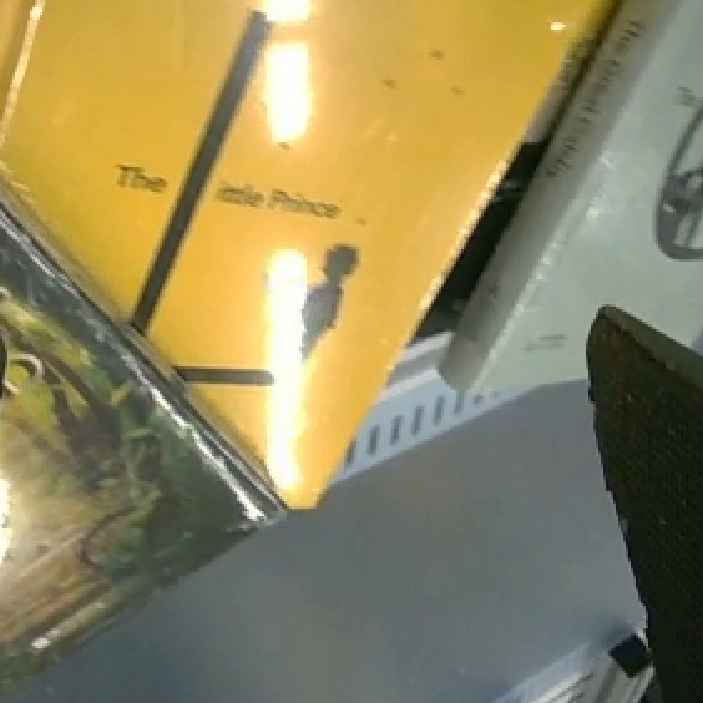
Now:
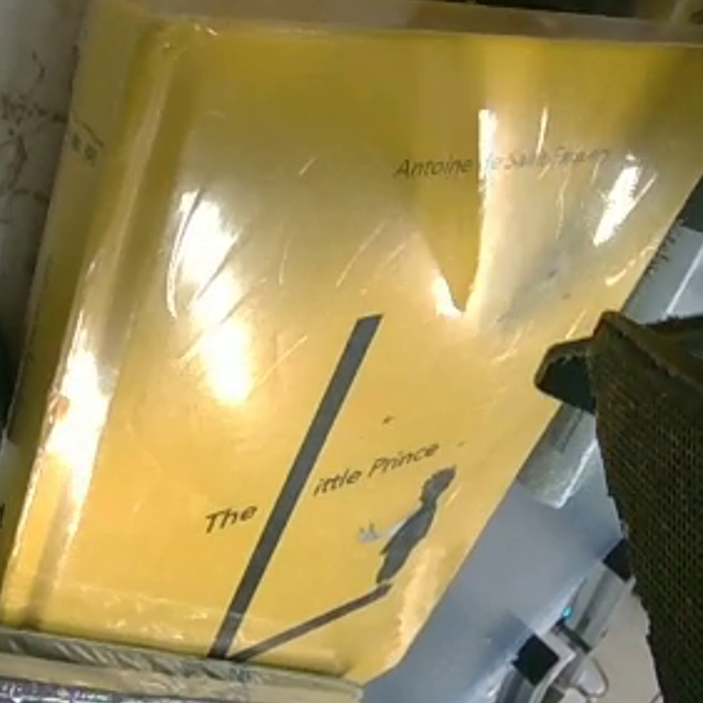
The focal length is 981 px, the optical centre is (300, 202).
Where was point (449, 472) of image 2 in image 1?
[352, 253]
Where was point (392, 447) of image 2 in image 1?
[291, 184]
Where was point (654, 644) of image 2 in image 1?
on the gripper
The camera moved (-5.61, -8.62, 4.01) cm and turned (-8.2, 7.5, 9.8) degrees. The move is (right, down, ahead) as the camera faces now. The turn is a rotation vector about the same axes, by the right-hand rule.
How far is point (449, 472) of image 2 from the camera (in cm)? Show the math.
In image 1: (352, 253)
Lens distortion: small
Without the rotation = (352, 253) rotated by (8.2, -7.5, -9.8) degrees = (220, 114)
Parallax in y = 114 - 472 = -358 px
Pixels from centre = 114 - 202 = -88 px
Depth = (focal length × move down - pixels from centre × move ahead) / parallax = (981 × (-8.62) - (-88) × 4.01) / (-358) = (-8456.22 - (-352.88)) / (-358) = -8103.34 / (-358) = 22.6 cm
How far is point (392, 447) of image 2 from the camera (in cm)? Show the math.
In image 1: (291, 184)
Lens distortion: small
Without the rotation = (291, 184) rotated by (8.2, -7.5, -9.8) degrees = (146, 55)
Parallax in y = 55 - 447 = -392 px
Pixels from centre = 55 - 202 = -147 px
Depth = (focal length × move down - pixels from centre × move ahead) / parallax = (981 × (-8.62) - (-147) × 4.01) / (-392) = (-8456.22 - (-589.47)) / (-392) = -7866.75 / (-392) = 20.1 cm
